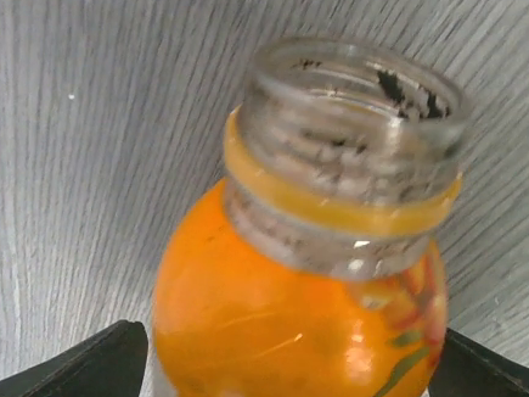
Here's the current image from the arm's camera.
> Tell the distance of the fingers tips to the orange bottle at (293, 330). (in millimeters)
The separation between the fingertips and the orange bottle at (293, 330) measures 62 millimeters.
